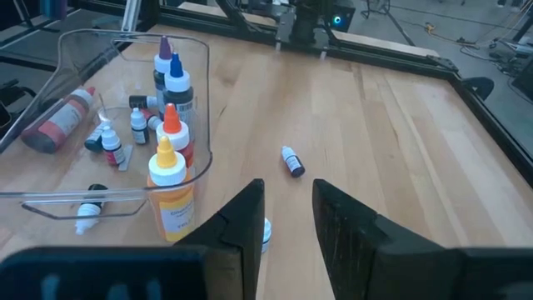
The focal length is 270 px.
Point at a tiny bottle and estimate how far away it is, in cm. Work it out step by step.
Location: (112, 145)
Endpoints: (105, 127), (118, 164)
Span in the image = √((118 - 105)² + (164 - 127)²) = 39 px
Physical span ≈ 4.5 cm
Depth = focal length · physical span / span in the image = 270 · 4.5 / 39 = 31.2 cm
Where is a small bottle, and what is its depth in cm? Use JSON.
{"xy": [296, 169], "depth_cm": 33.5}
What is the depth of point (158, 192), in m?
0.197
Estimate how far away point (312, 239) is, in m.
0.284
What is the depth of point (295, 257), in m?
0.266
